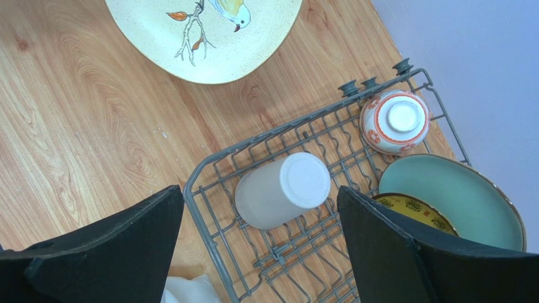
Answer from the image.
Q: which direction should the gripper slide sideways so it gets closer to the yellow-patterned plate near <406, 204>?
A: right
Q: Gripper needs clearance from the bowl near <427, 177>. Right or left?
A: left
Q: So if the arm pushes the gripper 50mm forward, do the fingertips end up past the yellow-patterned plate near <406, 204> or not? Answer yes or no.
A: No.
